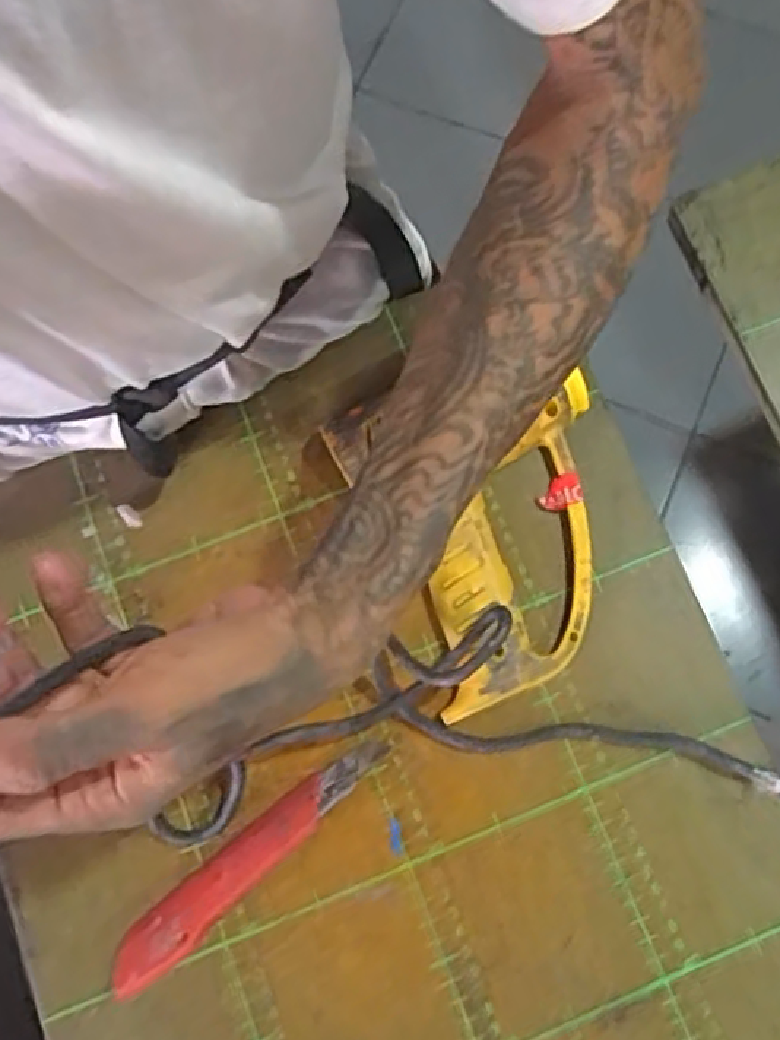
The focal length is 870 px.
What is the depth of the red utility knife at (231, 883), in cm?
45.0
